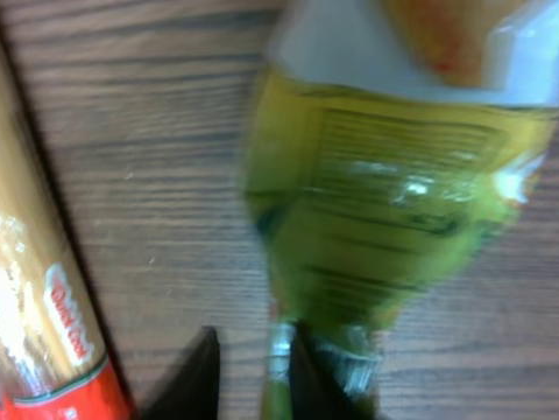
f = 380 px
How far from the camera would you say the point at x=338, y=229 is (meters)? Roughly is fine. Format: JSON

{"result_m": 0.10}

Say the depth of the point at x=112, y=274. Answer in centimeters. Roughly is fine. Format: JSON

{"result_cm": 16}

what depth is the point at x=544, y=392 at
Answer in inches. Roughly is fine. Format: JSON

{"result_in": 6}

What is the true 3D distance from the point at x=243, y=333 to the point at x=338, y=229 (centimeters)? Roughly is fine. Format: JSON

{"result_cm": 9}

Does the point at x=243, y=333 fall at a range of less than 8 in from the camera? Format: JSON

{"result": true}

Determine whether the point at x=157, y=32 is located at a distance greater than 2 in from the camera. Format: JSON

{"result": true}

